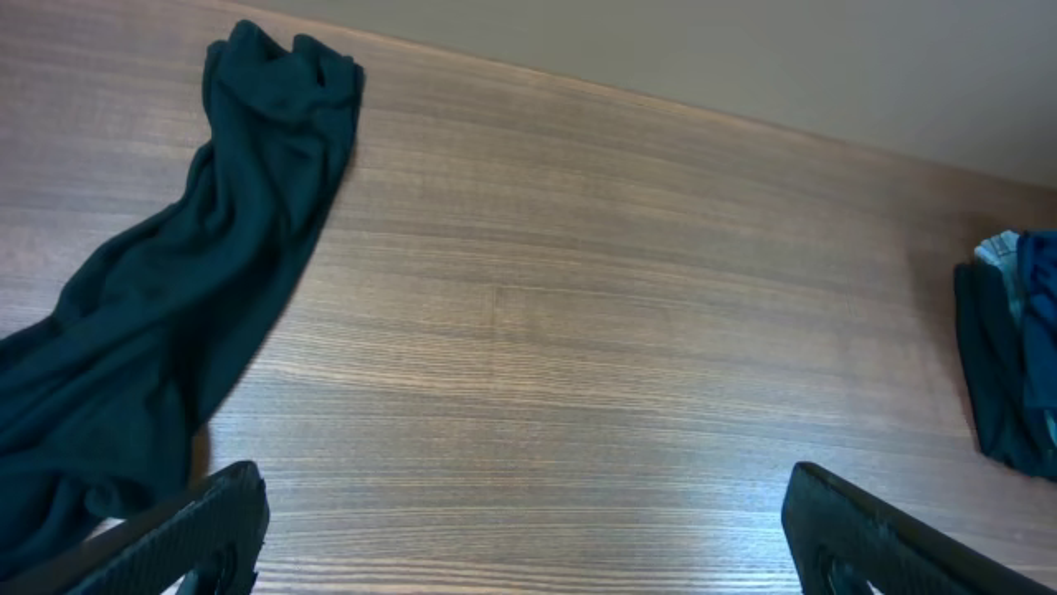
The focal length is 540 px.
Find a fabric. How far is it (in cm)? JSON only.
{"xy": [119, 372], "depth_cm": 33.1}
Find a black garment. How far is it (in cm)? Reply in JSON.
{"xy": [1011, 427], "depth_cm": 54.6}
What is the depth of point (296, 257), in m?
0.431
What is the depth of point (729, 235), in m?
0.581
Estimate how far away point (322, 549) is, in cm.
35.8
